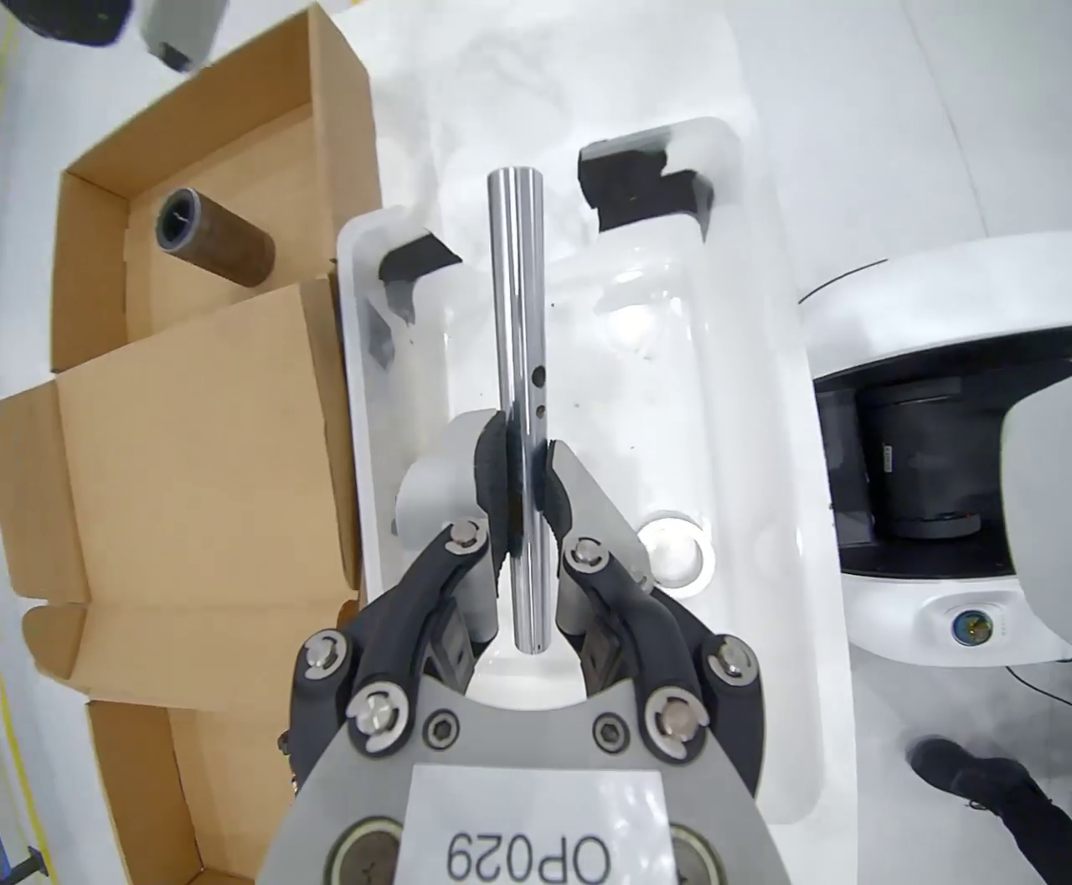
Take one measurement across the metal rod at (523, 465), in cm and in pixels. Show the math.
Actual size: about 16.1 cm
Edge pixels: (514, 167), (529, 653)
Size in the image = sqrt((529 - 514)^2 + (653 - 167)^2) = 486 px
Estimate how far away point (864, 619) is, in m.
0.52
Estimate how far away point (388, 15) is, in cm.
32.3
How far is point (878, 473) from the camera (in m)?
0.58
